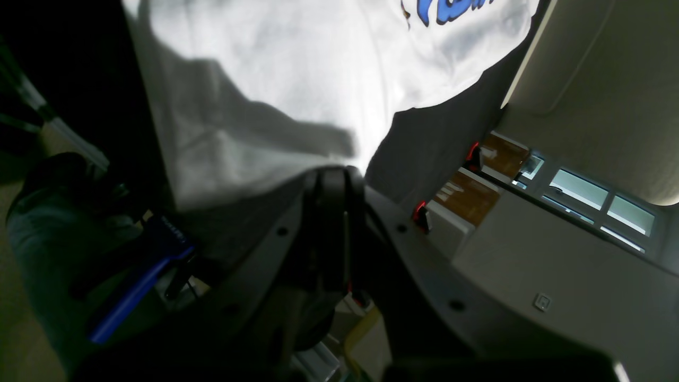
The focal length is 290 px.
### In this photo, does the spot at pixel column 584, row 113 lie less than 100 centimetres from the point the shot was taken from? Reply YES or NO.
YES

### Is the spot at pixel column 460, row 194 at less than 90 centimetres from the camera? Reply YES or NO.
NO

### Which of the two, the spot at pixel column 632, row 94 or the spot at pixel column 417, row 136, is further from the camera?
The more distant is the spot at pixel column 632, row 94.

